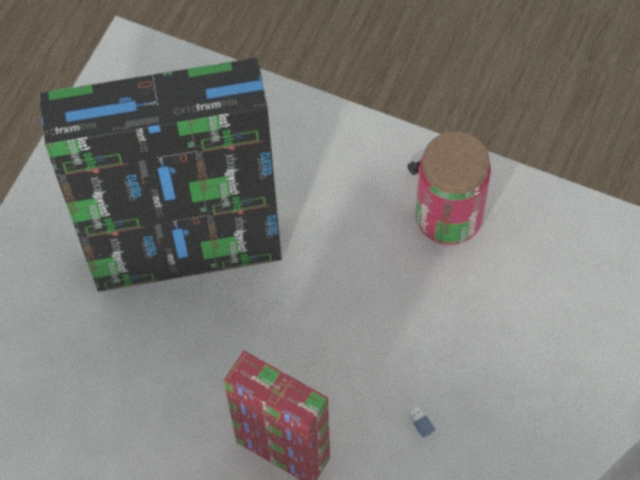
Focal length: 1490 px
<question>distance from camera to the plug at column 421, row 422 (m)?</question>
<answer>Close to 1.51 metres.</answer>
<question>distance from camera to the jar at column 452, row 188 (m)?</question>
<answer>About 1.50 metres.</answer>
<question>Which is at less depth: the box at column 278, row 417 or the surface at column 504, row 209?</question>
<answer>the box at column 278, row 417</answer>
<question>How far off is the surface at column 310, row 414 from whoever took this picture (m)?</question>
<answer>The camera is 1.34 metres from the surface at column 310, row 414.</answer>
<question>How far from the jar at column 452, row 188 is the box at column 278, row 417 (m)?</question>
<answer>It comes to 0.31 metres.</answer>
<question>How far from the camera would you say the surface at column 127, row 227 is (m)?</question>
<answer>About 1.48 metres.</answer>
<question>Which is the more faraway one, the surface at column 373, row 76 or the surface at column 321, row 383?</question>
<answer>It would be the surface at column 373, row 76.</answer>
